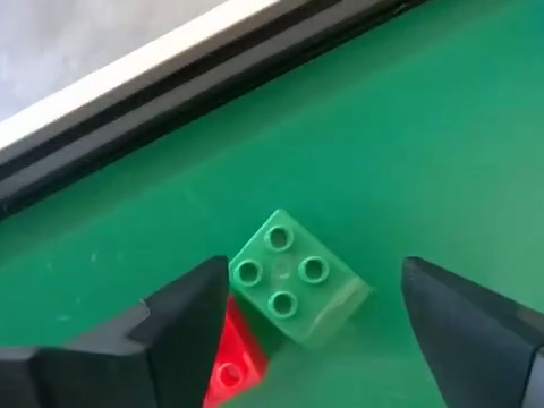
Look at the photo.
Q: Using the usual image convention with the origin at the top-left corner, which has a smaller row index: the red block seen at [232, 362] or the green block seen at [286, 275]?
A: the green block
Q: Sweeping upward from the bottom border of the picture, would the green block seen at [286, 275] be reached before the red block seen at [232, 362]?
A: no
